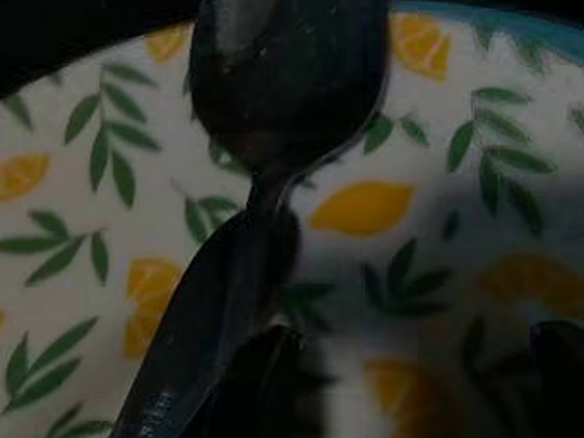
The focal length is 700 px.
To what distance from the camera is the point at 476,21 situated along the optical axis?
0.14 metres

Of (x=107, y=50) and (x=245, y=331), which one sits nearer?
(x=245, y=331)

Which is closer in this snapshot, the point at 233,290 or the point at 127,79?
the point at 233,290

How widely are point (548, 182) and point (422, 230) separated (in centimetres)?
2.4

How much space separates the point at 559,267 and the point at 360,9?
0.191 ft

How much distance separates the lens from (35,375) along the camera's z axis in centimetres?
12.2

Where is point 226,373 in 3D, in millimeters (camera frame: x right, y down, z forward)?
(-8, 21, 93)

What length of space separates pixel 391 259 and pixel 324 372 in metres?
0.02

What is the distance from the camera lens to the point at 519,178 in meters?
0.12

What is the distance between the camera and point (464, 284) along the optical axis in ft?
0.38

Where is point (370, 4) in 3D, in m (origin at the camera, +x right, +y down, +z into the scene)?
(0.015, -0.039, 0.128)

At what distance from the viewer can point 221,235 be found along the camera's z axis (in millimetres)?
115

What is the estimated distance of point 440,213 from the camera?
12.4cm

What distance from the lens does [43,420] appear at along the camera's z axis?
11.8 centimetres

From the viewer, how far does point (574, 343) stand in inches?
3.66

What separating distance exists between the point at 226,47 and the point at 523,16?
0.06 meters

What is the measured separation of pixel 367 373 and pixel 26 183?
7.5 centimetres

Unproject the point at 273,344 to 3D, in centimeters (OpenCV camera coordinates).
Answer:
(-0.2, 1.8, 9.8)

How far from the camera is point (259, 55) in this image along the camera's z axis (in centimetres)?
13.0
